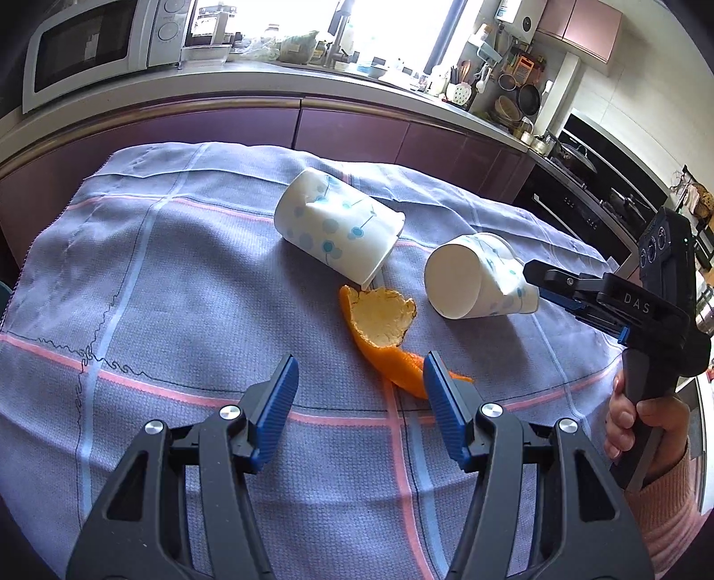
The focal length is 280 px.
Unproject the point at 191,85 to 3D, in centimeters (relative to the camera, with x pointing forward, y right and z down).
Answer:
(30.3, -28.5, -34.3)

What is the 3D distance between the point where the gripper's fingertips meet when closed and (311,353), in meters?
0.028

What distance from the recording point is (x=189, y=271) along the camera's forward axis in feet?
0.494

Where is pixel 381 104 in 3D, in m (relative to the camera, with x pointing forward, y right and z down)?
(0.577, 0.054, -0.459)

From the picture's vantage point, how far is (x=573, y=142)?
1.247 m

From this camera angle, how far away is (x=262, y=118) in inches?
17.45

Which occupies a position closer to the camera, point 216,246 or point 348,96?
point 216,246

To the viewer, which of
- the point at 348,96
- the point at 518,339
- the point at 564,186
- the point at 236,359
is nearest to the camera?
the point at 236,359

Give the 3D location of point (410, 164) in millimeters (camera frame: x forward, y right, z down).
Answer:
(809, 160, -396)

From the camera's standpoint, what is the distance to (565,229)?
1.215 metres

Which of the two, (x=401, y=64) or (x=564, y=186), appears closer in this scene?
(x=401, y=64)

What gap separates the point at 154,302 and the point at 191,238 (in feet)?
0.175

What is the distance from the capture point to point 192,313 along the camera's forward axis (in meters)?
0.133

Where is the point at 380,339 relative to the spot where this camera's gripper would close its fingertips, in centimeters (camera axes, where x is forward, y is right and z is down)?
(1.9, 1.2, -0.7)

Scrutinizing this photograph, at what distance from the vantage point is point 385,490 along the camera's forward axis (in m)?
0.103

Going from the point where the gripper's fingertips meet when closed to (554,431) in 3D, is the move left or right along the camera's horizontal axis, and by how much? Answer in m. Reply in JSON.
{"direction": "right", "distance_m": 0.062}

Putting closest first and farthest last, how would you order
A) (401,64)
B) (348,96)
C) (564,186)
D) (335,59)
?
(348,96)
(335,59)
(401,64)
(564,186)

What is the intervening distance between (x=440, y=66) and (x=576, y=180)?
41.12 inches

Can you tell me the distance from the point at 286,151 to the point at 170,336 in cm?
24.4

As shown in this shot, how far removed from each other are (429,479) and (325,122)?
0.640 metres

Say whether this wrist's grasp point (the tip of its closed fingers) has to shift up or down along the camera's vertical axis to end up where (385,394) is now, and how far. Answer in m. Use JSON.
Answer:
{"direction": "down", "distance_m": 0.022}

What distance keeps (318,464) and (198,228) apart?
0.164 meters

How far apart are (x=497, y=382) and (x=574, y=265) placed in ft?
1.181

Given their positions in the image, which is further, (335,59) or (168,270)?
(335,59)

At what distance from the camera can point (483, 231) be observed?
0.311m

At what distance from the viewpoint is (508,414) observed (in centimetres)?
7.2

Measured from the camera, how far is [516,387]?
0.552ft
